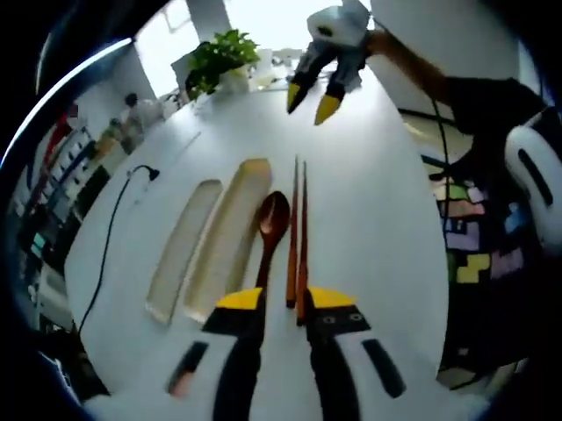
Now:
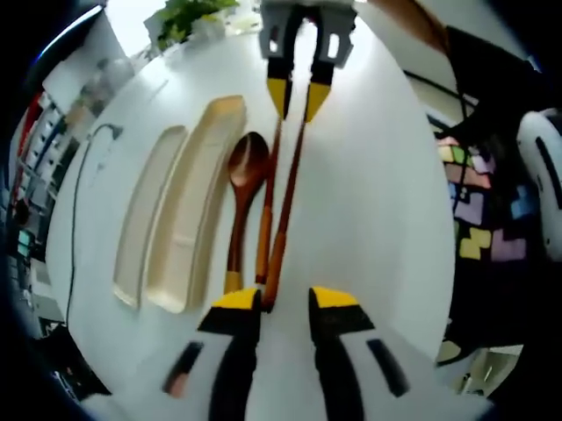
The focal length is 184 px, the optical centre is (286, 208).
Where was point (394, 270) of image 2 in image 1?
[389, 297]
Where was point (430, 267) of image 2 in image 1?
[424, 294]
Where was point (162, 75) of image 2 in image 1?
[194, 127]
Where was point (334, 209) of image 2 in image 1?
[339, 251]
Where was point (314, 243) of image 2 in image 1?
[323, 277]
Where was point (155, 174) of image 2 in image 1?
[194, 218]
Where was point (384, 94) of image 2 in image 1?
[386, 147]
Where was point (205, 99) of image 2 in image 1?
[236, 157]
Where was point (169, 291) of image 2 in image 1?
[201, 311]
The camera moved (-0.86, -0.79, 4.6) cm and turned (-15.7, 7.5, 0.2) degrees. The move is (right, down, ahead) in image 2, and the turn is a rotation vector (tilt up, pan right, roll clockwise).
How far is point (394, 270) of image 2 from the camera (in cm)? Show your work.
Match in image 1: (389, 297)
Lens distortion: too large to triangulate
Estimated depth ≈ 12.3 cm
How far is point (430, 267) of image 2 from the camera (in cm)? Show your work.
Match in image 1: (424, 294)
Lens distortion: too large to triangulate
Estimated depth ≈ 11.8 cm
